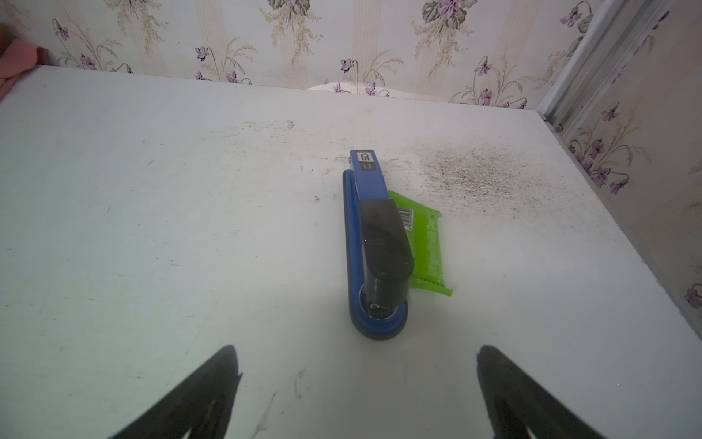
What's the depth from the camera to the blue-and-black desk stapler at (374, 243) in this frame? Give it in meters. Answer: approx. 0.146m
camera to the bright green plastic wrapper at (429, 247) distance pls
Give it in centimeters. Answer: approx. 19.6cm
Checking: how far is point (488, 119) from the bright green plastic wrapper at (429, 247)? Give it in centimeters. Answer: approx. 25.3cm
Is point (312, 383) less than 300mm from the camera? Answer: yes
